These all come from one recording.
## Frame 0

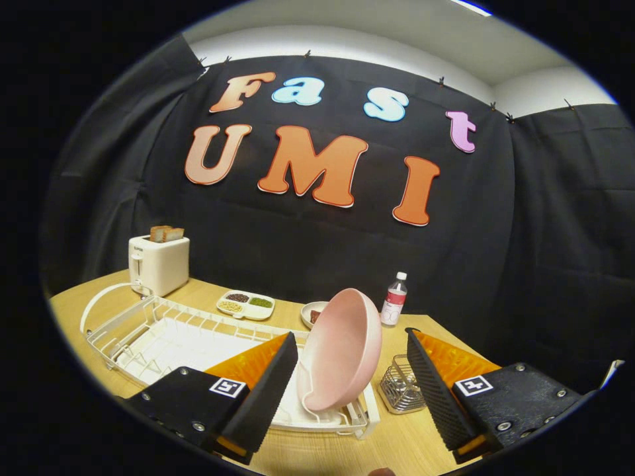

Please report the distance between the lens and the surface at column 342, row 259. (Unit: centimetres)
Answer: Its depth is about 73.2 cm.
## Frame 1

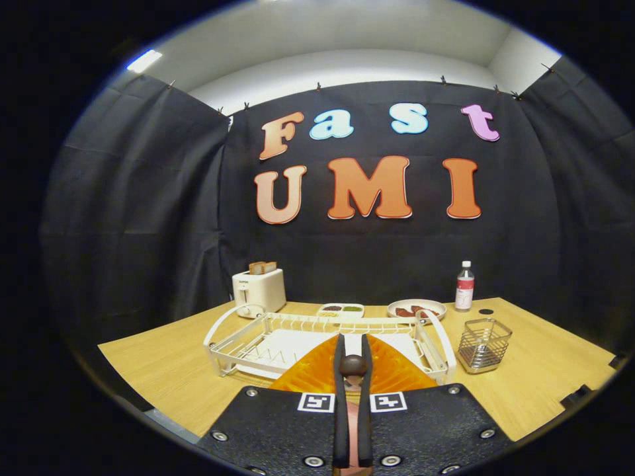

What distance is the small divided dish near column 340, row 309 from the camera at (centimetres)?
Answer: Looks like 71.4 cm.
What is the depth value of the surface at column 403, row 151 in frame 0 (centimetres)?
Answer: It's about 71.9 cm away.
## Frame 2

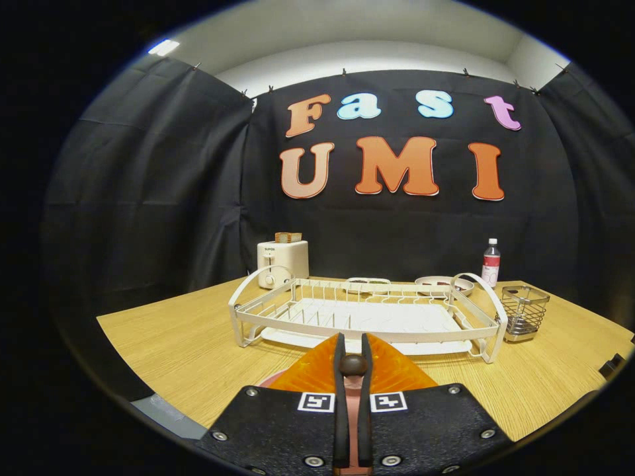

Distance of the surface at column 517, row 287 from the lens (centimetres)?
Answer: 45.9 cm, roughly.
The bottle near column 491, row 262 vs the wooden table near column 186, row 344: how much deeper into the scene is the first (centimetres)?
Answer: About 21.7 cm further away.
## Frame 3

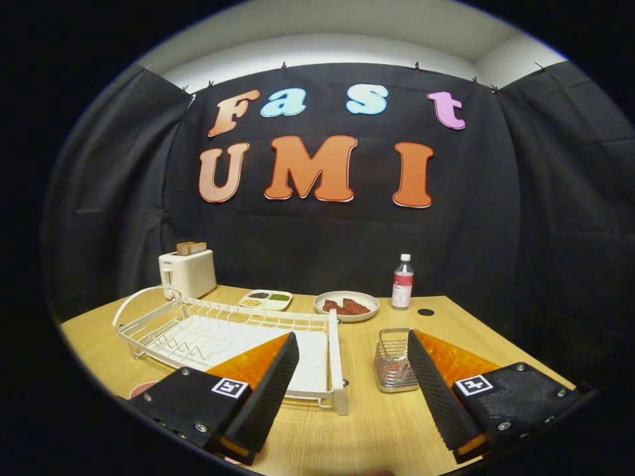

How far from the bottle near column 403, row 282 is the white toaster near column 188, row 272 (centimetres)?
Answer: Close to 64.9 cm.
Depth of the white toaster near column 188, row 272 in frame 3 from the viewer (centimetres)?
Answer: Roughly 58.0 cm.
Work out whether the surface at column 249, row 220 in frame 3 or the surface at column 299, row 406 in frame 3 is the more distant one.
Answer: The surface at column 249, row 220 in frame 3 is deeper.
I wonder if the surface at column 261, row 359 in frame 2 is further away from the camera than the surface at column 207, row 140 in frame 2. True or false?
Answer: false
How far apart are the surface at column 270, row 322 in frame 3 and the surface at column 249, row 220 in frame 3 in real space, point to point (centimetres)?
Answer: 50.2 cm
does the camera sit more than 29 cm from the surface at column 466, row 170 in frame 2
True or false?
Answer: true
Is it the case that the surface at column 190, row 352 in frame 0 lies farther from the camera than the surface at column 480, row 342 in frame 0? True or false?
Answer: false
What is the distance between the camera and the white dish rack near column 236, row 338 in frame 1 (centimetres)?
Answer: Somewhere near 37.9 cm.
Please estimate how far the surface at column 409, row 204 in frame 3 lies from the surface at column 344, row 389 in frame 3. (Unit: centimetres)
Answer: The distance is about 69.6 cm.
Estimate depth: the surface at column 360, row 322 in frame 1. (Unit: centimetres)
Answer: 46.7 cm, roughly.
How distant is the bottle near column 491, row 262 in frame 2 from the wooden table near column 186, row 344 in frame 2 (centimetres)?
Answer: Estimated: 83.3 cm.
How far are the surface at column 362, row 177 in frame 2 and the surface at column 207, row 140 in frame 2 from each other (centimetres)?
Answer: Estimated: 81.0 cm.
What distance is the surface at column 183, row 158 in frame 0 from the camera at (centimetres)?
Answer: Close to 74.9 cm.
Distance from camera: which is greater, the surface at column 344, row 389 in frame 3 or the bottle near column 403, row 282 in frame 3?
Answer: The bottle near column 403, row 282 in frame 3 is further.
